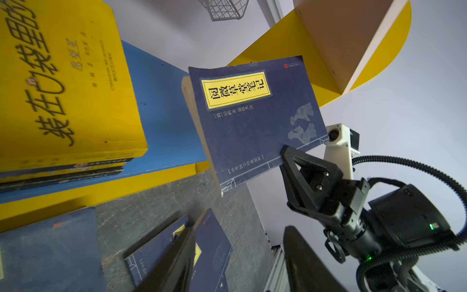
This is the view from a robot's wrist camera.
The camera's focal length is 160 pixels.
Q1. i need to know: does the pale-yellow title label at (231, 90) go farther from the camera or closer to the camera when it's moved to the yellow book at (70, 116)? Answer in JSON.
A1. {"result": "closer"}

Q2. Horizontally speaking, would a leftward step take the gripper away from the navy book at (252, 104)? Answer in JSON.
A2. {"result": true}

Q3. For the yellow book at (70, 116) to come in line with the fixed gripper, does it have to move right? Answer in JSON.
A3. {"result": true}

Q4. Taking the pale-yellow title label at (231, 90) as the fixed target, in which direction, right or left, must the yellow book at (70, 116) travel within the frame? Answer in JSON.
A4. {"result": "right"}

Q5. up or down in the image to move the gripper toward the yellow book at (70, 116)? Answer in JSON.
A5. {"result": "up"}

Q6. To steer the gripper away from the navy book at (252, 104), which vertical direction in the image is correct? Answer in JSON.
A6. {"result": "down"}

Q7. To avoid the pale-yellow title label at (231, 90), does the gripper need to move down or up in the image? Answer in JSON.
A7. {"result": "down"}

